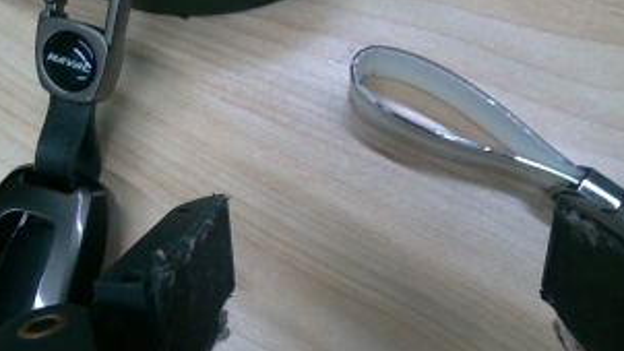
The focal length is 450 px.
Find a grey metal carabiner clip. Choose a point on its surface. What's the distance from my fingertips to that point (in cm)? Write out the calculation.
Where the fingertips would meet: pixel (388, 232), depth ≈ 11.2 cm
Grey metal carabiner clip: pixel (77, 46), depth ≈ 11.9 cm
Ahead = object depth - fingertip depth = 11.9 - 11.2 = 0.7 cm
Right of the fingertips ≈ -8.2 cm
Down from the fingertips ≈ -4.9 cm
Straight-line distance = √(ahead² + right² + down²) = √(0.7² + (-8.2)² + (-4.9)²) = 9.6 cm
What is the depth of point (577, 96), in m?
0.148
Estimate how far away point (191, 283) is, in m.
0.076
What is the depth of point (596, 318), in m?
0.081
